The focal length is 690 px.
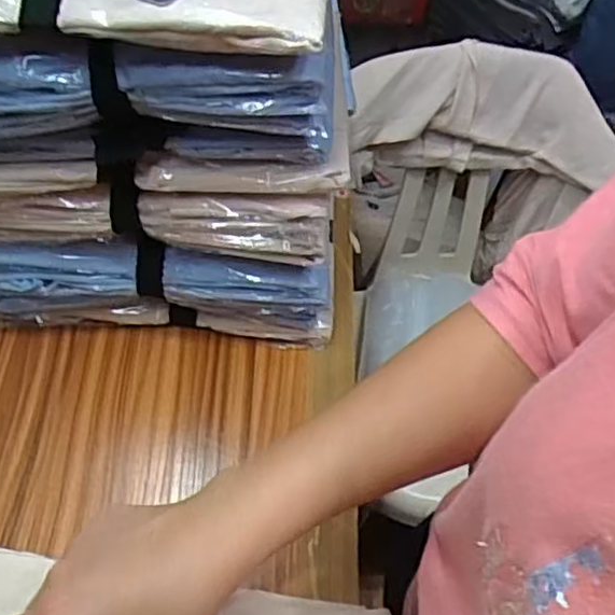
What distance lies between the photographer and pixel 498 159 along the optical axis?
103.6 cm

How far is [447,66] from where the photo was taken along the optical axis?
0.930m

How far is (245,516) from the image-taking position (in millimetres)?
321

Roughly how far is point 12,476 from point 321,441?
0.249 metres

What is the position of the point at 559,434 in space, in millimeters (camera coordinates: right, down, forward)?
(82, 41, 233)

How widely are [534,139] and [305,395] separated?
0.668 meters

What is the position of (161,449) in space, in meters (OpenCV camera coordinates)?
(-0.104, 0.100, 0.490)

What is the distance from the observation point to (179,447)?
49.5 centimetres

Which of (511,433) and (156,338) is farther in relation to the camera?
(156,338)

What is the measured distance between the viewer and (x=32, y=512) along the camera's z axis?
453 millimetres

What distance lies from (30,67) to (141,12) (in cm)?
7.4

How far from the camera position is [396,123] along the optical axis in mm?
955

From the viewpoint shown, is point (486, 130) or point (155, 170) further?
point (486, 130)

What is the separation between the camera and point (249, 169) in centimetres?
41.9

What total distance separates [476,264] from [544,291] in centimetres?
94.7

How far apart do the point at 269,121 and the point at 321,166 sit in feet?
0.174

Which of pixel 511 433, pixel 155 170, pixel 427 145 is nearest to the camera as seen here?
pixel 511 433

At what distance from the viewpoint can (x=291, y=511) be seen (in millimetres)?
326

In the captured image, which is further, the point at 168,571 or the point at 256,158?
the point at 256,158

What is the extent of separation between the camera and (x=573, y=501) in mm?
221

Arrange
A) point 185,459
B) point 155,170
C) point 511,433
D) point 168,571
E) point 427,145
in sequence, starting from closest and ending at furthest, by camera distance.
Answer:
point 511,433 → point 168,571 → point 155,170 → point 185,459 → point 427,145

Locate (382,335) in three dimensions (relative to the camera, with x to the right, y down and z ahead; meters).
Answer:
(0.114, 0.042, 1.067)

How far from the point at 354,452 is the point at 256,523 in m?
0.057
